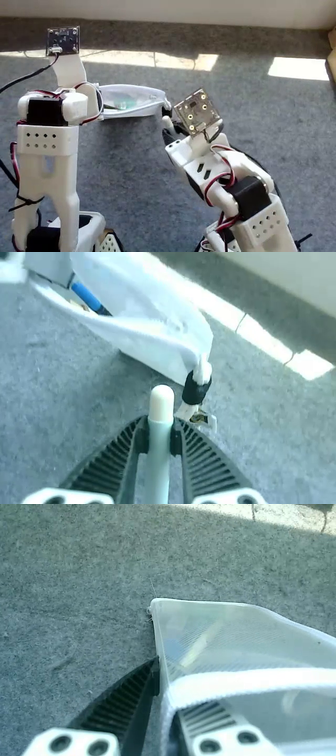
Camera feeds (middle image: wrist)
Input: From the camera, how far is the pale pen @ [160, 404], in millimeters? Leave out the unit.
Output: 116
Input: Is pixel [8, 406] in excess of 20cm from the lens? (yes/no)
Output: Yes
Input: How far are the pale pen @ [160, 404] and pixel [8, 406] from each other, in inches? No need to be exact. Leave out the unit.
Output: 10
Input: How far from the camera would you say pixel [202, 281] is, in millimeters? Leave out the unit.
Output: 430
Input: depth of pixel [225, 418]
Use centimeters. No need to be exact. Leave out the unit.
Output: 31
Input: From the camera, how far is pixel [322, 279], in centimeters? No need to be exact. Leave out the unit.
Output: 38
